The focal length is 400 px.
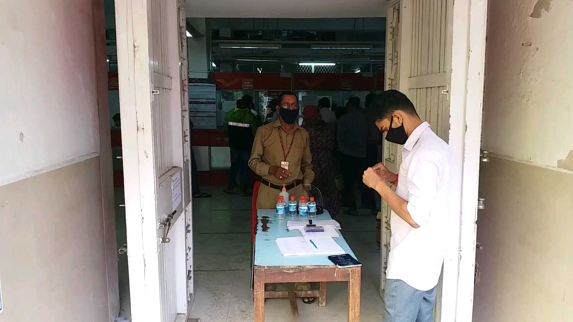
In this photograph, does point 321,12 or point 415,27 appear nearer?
point 415,27

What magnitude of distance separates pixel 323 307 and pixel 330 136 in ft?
7.96

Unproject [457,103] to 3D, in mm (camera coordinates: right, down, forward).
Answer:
(796, -269, 1869)

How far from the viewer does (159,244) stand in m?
2.03

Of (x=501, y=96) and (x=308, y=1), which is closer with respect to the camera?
(x=501, y=96)

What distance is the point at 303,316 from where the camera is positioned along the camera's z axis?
3100 millimetres

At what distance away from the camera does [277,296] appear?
126 inches

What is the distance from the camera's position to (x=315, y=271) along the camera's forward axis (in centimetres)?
209

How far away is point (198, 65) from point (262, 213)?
24.2 ft

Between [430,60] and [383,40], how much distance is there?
25.4 ft

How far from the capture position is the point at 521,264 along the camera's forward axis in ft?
6.79

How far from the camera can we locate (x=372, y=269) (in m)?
4.02

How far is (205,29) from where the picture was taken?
31.2ft

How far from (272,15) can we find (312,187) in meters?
1.63

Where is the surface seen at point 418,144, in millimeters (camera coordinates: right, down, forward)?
(598, -75, 1824)

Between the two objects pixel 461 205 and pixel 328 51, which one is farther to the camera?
pixel 328 51

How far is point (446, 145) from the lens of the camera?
6.02 feet

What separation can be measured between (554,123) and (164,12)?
224 cm

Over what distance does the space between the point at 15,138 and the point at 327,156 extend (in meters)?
3.97

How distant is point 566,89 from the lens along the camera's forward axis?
69.1 inches

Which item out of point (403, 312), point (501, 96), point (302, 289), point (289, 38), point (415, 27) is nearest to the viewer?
point (403, 312)

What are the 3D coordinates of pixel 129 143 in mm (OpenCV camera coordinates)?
(-707, -80, 1820)

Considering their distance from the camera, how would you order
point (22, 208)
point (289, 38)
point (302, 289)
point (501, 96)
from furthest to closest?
1. point (289, 38)
2. point (302, 289)
3. point (501, 96)
4. point (22, 208)
